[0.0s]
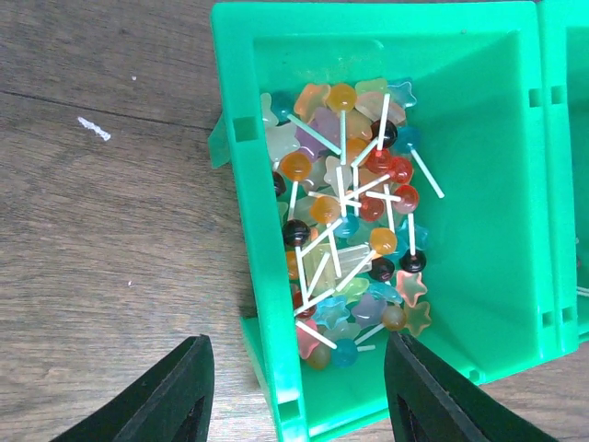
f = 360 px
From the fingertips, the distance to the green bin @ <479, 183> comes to twelve centimetres.
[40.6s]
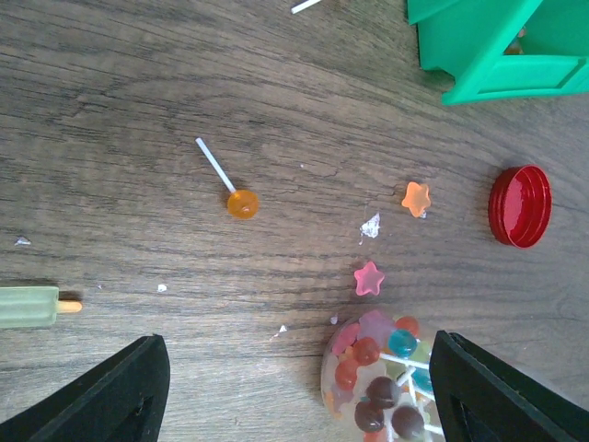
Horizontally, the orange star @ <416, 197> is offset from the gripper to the right.
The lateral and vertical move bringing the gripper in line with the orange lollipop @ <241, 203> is three centimetres to the left and one centimetre up.
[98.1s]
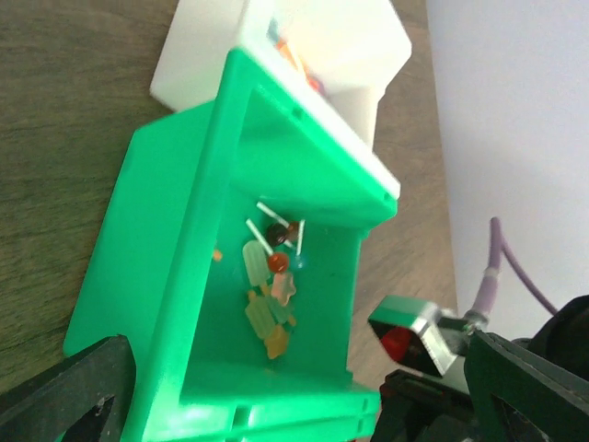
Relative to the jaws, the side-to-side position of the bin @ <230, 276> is four centimetres to the left.
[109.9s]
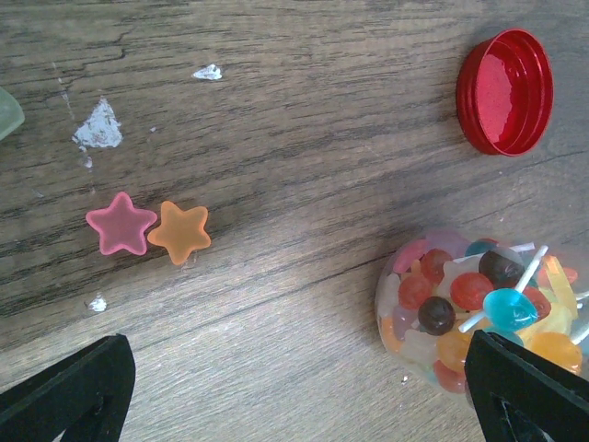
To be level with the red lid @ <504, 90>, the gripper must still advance fourteen centimetres.
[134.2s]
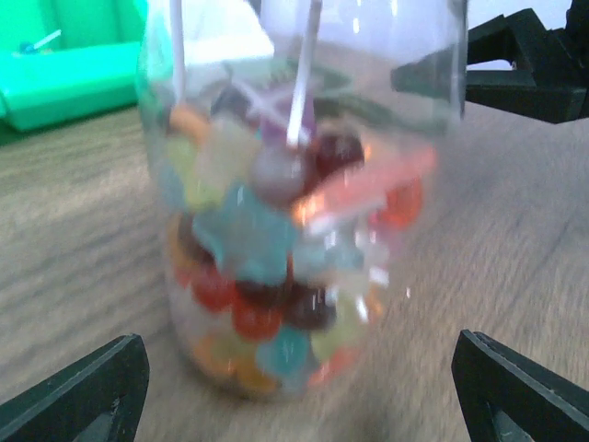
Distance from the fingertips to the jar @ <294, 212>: four centimetres.
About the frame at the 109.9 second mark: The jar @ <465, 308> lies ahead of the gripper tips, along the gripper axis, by four centimetres.
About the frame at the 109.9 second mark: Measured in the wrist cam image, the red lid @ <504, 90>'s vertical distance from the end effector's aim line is five centimetres up.
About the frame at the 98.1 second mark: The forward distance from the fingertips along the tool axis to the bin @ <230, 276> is eleven centimetres.
